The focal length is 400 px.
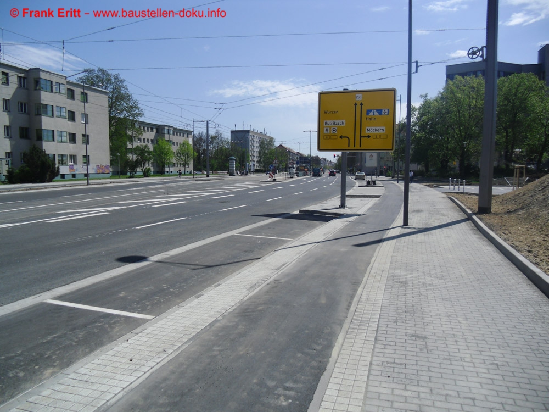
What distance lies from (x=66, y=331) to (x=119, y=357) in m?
1.11

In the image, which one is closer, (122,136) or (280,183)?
(280,183)

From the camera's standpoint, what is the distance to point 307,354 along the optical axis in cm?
416

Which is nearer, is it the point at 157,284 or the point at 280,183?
the point at 157,284

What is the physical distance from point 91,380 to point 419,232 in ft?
35.9

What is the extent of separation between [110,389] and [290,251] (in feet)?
20.7

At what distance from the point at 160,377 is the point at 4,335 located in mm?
2217

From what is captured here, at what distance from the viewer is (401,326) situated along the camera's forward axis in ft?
16.2

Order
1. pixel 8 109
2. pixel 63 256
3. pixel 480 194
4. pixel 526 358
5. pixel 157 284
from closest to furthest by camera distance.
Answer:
1. pixel 526 358
2. pixel 157 284
3. pixel 63 256
4. pixel 480 194
5. pixel 8 109

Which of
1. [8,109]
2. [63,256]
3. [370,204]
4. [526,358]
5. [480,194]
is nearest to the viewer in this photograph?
[526,358]

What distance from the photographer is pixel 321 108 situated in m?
17.3

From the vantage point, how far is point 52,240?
10.1 meters

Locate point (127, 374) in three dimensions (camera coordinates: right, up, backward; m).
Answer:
(-1.37, -1.57, -3.69)

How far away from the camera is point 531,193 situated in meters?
16.8

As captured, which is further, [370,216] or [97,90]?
[97,90]

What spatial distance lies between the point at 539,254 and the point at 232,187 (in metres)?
29.6

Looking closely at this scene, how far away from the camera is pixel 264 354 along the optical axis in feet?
13.6

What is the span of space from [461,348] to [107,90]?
7035 centimetres

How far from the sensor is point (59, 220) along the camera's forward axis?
13.5m

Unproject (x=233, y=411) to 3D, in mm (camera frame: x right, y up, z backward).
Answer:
(-330, -1638, -3154)

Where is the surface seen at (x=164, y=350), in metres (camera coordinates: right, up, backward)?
(-1.16, -1.52, -4.17)

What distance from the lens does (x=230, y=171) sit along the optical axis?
7694 centimetres

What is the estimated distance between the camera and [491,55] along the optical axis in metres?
15.2
